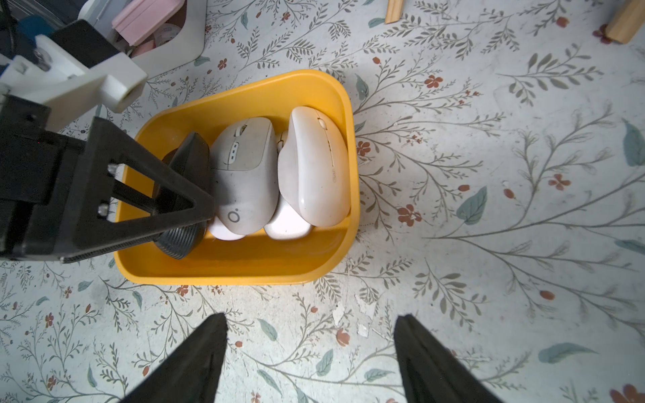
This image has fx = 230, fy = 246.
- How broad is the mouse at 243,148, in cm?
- roughly 5.7 centimeters
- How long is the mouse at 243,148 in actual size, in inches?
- roughly 4.1 inches
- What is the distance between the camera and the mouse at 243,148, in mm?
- roughly 203 millimeters
